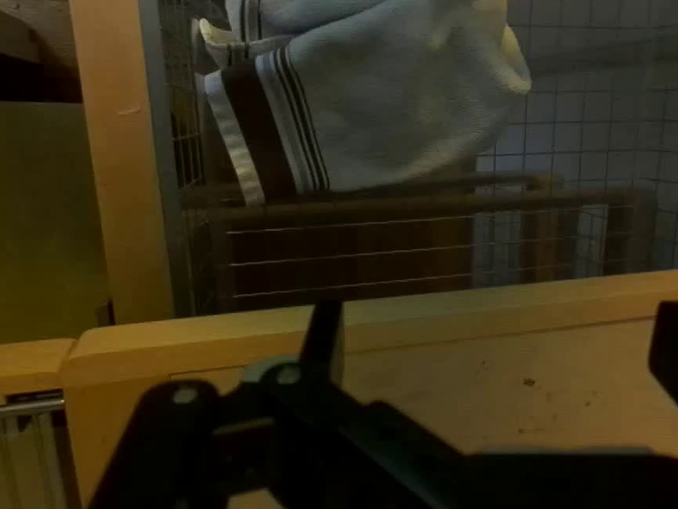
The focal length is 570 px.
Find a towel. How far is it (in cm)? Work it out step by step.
Location: (367, 87)
Edges: (206, 93), (527, 68)
Size in pixels = √((527 − 206)² + (93 − 68)²) = 322 px
True size ≈ 29.0 cm
Distance = focal length × true size ÷ size in pixels = 570 × 29.0 ÷ 322 = 51.3 cm
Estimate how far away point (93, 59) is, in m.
0.34
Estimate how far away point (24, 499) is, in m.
0.27
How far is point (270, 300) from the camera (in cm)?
61.0
